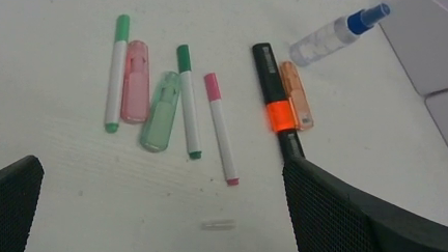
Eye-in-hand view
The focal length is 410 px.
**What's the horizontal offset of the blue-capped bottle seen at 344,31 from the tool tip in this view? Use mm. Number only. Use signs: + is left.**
-186

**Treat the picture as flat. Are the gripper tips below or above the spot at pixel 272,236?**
above

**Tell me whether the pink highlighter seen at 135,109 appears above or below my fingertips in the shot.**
above

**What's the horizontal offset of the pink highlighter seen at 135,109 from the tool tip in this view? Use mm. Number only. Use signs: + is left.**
33

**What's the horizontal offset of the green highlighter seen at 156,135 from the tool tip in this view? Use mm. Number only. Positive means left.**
14

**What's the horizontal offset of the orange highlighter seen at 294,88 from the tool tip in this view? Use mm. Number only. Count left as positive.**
-145

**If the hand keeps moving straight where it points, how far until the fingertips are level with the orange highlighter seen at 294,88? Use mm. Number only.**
264

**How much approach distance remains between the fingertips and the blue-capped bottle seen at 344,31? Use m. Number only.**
0.273

